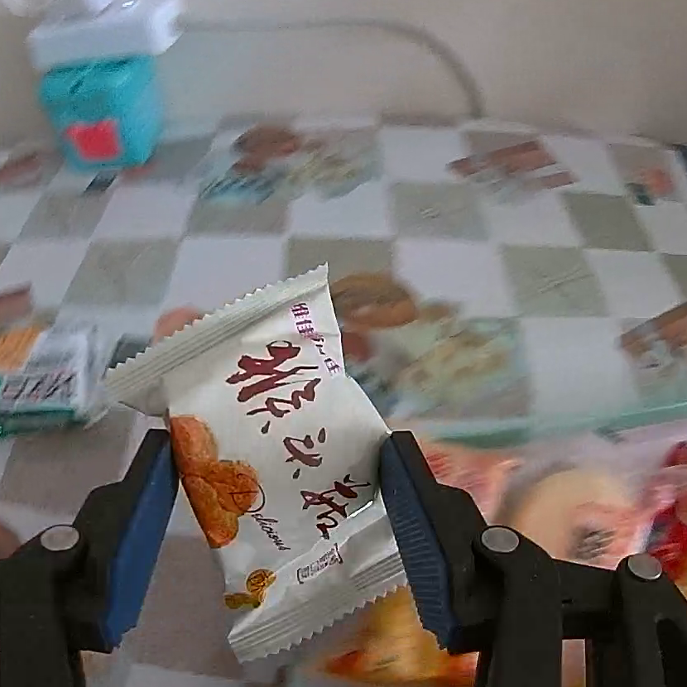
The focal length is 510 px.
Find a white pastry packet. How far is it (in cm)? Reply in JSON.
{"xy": [275, 439], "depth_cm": 11.7}
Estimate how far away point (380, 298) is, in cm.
28.1
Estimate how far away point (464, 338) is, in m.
0.259
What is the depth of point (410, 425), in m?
0.231
